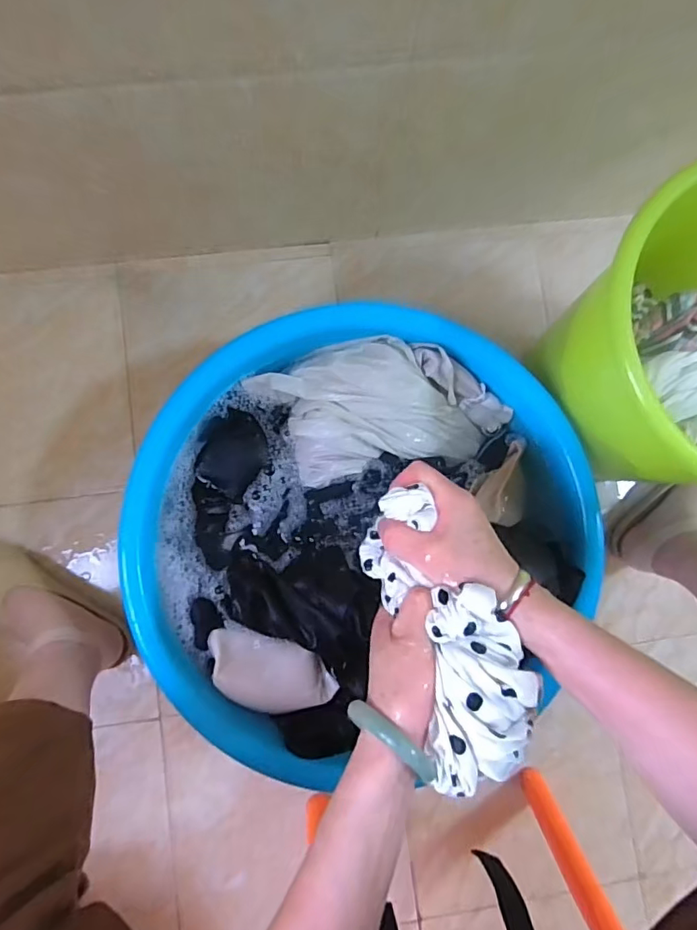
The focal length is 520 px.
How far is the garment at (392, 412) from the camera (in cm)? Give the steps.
Edge pixels: (243, 381), (510, 420)
Real span ≈ 29.3 cm
Apparent span = √((510 - 243)² + (420 - 381)²) = 270 px
Depth = focal length × real span / apparent span = 520 × 29.3 / 270 = 56.4 cm
